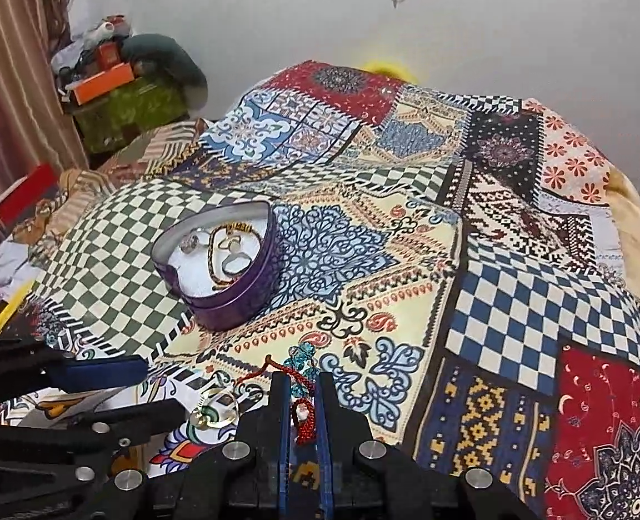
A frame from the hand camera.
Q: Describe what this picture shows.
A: A black gripper reaches toward red and turquoise beaded jewelry on a patchwork cloth, near an open purple heart-shaped tin with jewelry inside.
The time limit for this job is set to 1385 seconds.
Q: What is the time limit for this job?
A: The time limit is 1385 seconds.
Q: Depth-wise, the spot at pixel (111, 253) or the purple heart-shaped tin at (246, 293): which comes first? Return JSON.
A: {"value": "purple heart-shaped tin at (246, 293)"}
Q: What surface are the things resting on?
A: A patterned patchwork bedspread
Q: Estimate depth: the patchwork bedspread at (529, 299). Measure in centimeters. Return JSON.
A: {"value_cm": 21.2}
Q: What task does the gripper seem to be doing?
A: Sorting or picking up jewelry
